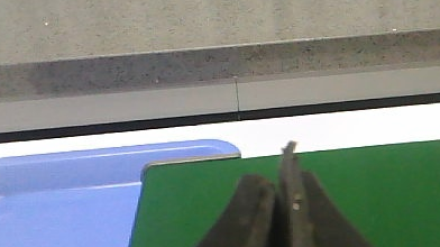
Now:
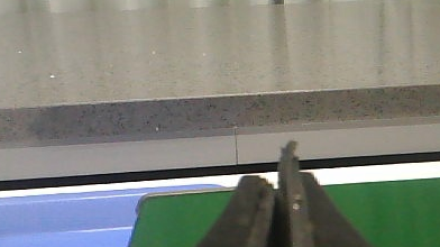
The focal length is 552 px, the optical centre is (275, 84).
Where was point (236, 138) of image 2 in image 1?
[236, 87]
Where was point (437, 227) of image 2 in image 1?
[435, 198]
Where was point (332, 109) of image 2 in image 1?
[333, 56]
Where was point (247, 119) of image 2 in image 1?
[247, 68]
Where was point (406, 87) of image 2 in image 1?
[409, 32]
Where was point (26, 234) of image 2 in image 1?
[35, 192]
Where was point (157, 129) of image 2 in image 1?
[157, 81]
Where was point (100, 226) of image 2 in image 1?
[107, 183]
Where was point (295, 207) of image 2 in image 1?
on the gripper
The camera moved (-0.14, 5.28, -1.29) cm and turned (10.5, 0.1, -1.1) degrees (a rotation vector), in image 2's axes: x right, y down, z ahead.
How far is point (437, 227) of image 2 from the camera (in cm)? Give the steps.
Match in image 1: (435, 198)
Lens distortion: small
Corrected for the turn = (435, 198) rotated by (-10.5, -0.1, 1.1) degrees = (440, 312)
Disparity in y = 312 − 227 = 85 px
Pixels from centre = 312 − 84 = 228 px
Depth = (focal length × move down − pixels from centre × move ahead) / disparity = (552 × 5.28 − 228 × (-1.29)) / 85 = (2914.56 − (-294.12)) / 85 = 3208.68 / 85 = 37.7 cm
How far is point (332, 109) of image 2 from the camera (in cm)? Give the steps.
Match in image 1: (333, 56)
Lens distortion: small
Corrected for the turn = (333, 56) rotated by (-10.5, -0.1, 1.1) degrees = (332, 159)
Disparity in y = 159 − 109 = 50 px
Pixels from centre = 159 − 84 = 75 px
Depth = (focal length × move down − pixels from centre × move ahead) / disparity = (552 × 5.28 − 75 × (-1.29)) / 50 = (2914.56 − (-96.75)) / 50 = 3011.31 / 50 = 60.2 cm
